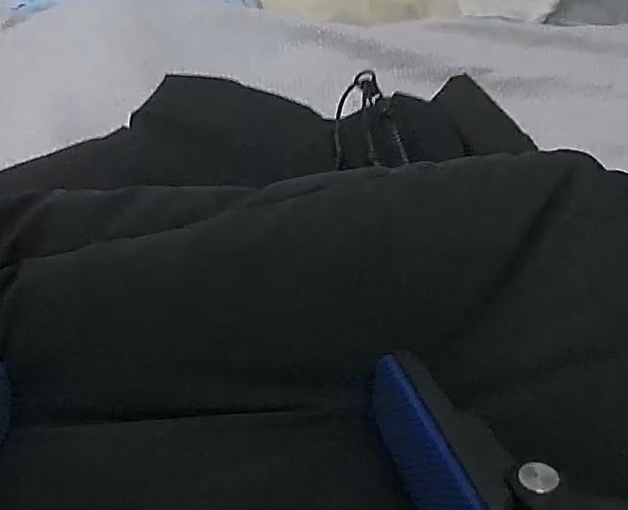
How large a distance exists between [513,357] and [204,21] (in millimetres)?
441

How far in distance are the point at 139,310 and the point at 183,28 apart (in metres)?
0.404

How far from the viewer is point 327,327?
0.417 ft

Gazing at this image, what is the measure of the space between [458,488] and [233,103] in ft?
0.783

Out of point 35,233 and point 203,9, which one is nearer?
point 35,233

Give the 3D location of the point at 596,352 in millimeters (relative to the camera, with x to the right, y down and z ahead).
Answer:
(69, 24, 129)

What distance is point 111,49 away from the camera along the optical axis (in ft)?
1.376

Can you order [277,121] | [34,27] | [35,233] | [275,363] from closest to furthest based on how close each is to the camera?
[275,363], [35,233], [277,121], [34,27]

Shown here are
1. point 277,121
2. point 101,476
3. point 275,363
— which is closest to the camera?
point 101,476

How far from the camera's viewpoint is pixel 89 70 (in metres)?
0.398

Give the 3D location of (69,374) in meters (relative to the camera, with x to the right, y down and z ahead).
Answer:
(-0.051, 0.027, 0.116)

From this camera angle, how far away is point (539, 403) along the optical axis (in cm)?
12.3

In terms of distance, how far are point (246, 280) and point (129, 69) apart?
1.087ft

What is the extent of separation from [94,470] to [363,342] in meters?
0.062

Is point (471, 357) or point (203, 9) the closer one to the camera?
point (471, 357)

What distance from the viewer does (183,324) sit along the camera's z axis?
12.2cm

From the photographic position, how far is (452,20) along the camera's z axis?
619 millimetres

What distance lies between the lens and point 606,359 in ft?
0.421

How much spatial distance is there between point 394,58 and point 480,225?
1.268 ft

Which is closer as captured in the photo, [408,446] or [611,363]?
[408,446]

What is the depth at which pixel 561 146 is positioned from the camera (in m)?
0.422

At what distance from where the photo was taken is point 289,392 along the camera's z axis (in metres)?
0.123

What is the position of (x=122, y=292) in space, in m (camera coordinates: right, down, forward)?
(-0.041, 0.009, 0.123)
